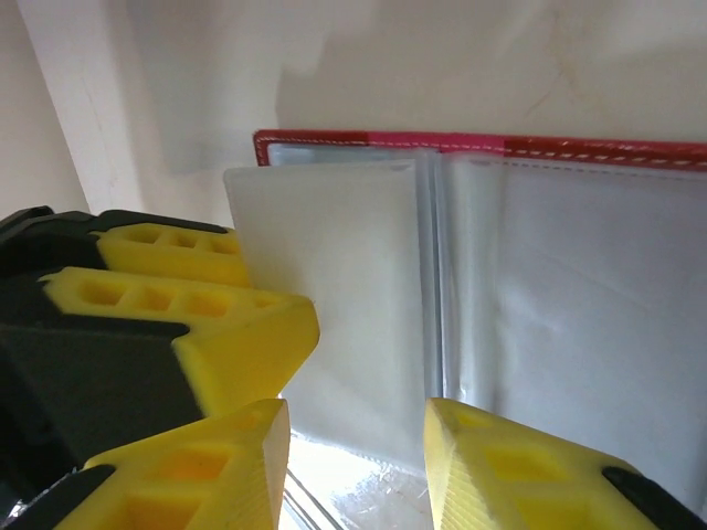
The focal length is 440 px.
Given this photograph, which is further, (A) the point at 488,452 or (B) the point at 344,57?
(B) the point at 344,57

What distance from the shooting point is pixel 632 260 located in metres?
0.077

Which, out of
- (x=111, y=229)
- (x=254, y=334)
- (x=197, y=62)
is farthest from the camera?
(x=197, y=62)

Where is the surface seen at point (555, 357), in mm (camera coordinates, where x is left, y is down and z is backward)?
(-45, 20, -95)

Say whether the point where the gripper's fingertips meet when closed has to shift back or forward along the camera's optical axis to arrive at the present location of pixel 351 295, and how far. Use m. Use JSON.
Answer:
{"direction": "forward", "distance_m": 0.022}

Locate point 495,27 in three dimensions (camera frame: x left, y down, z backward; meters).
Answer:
(-0.028, -0.047, -0.084)

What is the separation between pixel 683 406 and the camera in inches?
3.10

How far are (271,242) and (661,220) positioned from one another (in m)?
0.087

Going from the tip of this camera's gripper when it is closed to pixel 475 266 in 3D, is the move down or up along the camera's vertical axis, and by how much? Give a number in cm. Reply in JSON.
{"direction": "up", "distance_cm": 3.3}

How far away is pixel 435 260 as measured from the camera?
10.7 cm

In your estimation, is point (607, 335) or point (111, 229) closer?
point (607, 335)

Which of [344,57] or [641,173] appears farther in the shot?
[344,57]

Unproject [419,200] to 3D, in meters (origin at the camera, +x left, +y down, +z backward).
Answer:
(-0.016, -0.015, -0.101)

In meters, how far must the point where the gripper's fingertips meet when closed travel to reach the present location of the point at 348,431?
0.052

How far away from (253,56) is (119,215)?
0.235 feet

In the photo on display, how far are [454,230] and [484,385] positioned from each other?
4.2cm

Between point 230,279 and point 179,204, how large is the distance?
0.545 feet

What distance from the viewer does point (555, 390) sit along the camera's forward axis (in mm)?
98

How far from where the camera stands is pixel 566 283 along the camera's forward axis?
3.42 inches

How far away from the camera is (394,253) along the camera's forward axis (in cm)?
10.6

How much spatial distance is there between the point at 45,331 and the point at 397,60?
98 millimetres

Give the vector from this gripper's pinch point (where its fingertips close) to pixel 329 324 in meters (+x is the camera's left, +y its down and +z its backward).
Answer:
(0.007, -0.017, -0.029)

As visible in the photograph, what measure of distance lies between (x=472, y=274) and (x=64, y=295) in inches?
3.65

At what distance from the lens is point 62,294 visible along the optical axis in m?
0.097

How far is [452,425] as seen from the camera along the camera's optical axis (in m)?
0.077

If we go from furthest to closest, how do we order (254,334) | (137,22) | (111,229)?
(137,22) → (111,229) → (254,334)

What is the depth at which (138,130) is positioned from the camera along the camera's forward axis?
0.287 meters
